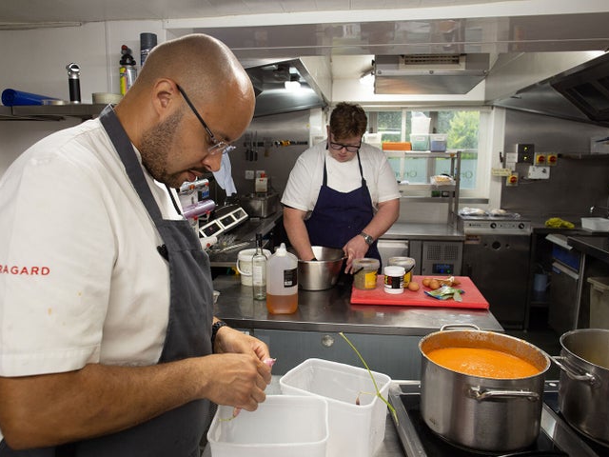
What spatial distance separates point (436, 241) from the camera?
455 centimetres

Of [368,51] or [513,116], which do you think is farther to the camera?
[513,116]

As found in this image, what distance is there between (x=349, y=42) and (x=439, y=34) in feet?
1.50

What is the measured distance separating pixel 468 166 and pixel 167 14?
4395 mm

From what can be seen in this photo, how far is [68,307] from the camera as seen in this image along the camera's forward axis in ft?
2.35

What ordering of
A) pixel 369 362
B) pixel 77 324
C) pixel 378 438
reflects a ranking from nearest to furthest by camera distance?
pixel 77 324 < pixel 378 438 < pixel 369 362

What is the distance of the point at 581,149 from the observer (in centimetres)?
511

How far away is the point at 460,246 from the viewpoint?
14.9ft

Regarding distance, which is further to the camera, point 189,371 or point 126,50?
point 126,50

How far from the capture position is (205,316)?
43.0 inches

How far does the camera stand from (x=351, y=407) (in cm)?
96

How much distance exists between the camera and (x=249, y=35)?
7.77ft

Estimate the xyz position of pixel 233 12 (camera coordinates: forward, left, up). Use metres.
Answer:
(2.24, 0.35, 1.07)

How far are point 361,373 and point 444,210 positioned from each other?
14.7 ft

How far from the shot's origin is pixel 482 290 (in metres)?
4.68

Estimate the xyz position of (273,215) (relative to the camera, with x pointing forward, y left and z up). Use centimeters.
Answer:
(506, 35, 14)

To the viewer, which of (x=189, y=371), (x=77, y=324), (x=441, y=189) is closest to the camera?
(x=77, y=324)

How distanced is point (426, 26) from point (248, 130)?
11.4ft

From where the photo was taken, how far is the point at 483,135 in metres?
5.61

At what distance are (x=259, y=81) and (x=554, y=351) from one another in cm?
350

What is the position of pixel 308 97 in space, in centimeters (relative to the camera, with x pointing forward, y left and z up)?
(508, -5, 147)

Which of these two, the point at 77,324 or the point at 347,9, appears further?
the point at 347,9

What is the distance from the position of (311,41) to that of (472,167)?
3849 mm
